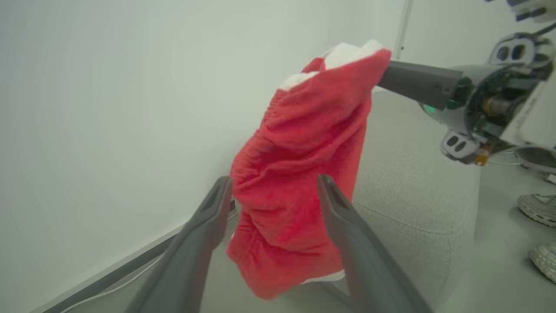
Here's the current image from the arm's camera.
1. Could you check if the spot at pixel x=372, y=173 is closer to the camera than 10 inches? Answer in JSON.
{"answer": false}
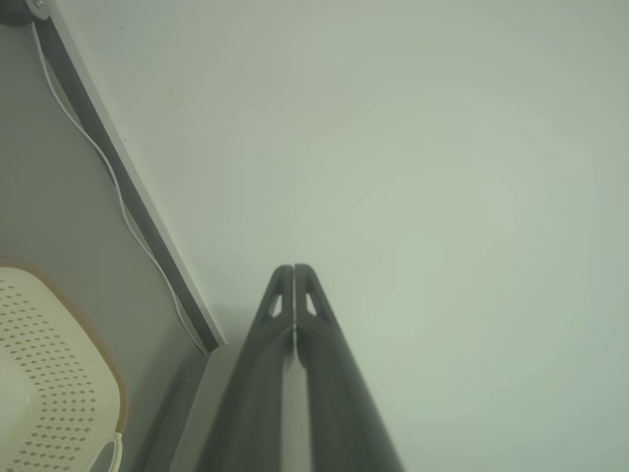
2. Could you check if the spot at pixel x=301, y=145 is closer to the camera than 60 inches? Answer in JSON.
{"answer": true}
